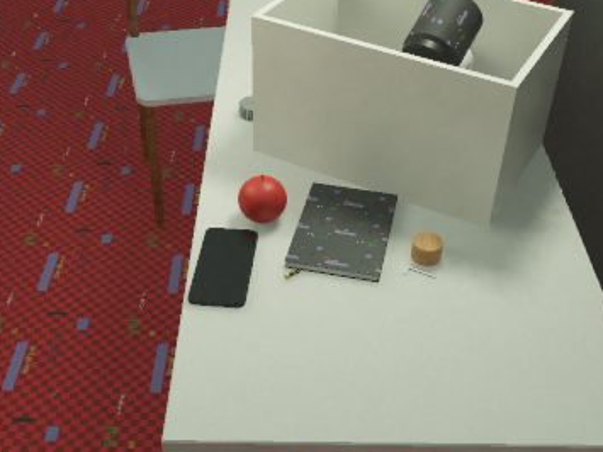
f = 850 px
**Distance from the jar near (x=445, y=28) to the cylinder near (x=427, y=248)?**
approximately 29.6 cm

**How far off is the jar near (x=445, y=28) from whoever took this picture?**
approximately 113.3 cm

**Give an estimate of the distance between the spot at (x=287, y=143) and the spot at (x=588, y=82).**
approximately 69.1 cm

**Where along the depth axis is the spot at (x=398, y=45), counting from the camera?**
approximately 138.0 cm

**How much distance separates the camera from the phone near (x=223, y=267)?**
approximately 108.6 cm

